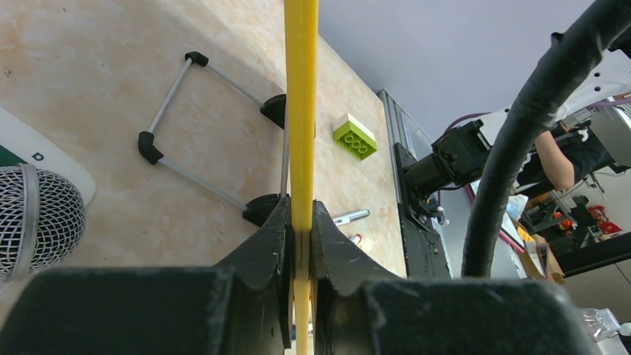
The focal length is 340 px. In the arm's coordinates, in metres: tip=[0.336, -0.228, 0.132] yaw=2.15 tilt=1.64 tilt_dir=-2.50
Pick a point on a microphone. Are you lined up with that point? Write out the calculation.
Microphone: at (21, 202)
Where the gripper would land if lowered straight down: (174, 299)
Error right in the picture ≈ -0.093 m
Error up in the picture ≈ -0.002 m
Picture right, in the arm's axes = (cos(yaw), sin(yaw)) = (cos(2.15), sin(2.15)) = (-0.547, 0.837)
Picture up, in the arm's axes = (-sin(yaw), cos(yaw)) = (-0.837, -0.547)
Move = error right × picture right + error up × picture up = -0.093 × (-0.547, 0.837) + (-0.002) × (-0.837, -0.547) = (0.053, -0.077) m
New position = tip + move = (0.336, -0.228) + (0.053, -0.077) = (0.389, -0.305) m
Distance to move = √(0.053² + (-0.077)²) = 0.093 m
Lined up (within 0.02 m)? 0.093 ≥ 0.02, so no
